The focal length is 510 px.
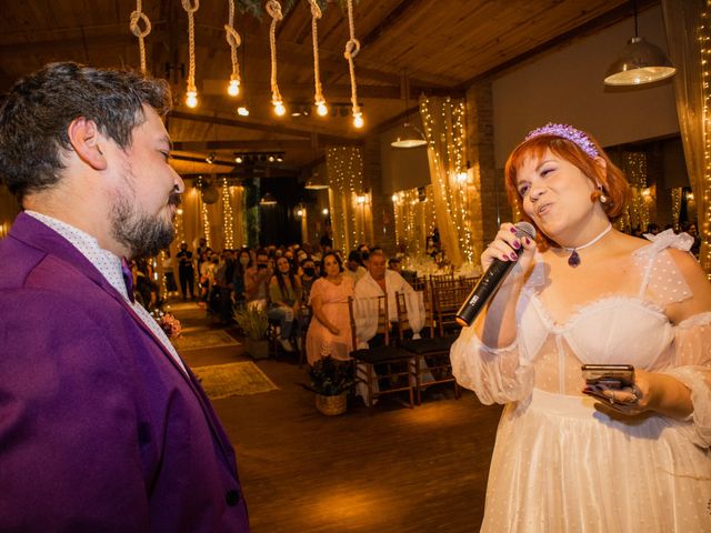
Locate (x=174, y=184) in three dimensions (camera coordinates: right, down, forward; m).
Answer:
(-0.38, -0.17, 1.08)

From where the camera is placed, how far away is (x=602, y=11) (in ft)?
21.5

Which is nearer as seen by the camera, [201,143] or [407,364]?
[407,364]

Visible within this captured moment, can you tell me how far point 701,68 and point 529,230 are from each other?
5.43 meters

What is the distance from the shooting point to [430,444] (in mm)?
3910

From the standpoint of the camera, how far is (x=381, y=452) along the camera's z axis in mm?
3828

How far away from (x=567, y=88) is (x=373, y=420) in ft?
19.2

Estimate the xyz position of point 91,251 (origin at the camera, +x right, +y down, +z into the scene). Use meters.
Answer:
(-0.48, -0.03, 0.93)

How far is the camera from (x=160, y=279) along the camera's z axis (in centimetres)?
1397

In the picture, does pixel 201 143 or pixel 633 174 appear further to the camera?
pixel 201 143

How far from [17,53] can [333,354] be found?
6.33m

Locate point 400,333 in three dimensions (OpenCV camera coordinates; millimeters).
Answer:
(480, 717, 5469)

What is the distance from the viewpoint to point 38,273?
784mm

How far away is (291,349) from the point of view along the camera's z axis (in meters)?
7.41

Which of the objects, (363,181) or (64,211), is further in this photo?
(363,181)

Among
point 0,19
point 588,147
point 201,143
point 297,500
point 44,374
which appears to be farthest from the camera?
point 201,143

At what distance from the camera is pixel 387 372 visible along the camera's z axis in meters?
5.78

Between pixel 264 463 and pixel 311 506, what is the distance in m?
0.78

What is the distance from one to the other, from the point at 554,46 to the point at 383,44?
251cm

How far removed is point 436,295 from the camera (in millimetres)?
5898

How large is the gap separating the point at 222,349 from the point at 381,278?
3.48 m

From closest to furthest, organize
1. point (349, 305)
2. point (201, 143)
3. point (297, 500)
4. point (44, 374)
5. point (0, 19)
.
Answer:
point (44, 374) < point (297, 500) < point (349, 305) < point (0, 19) < point (201, 143)

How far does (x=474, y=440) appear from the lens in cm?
394
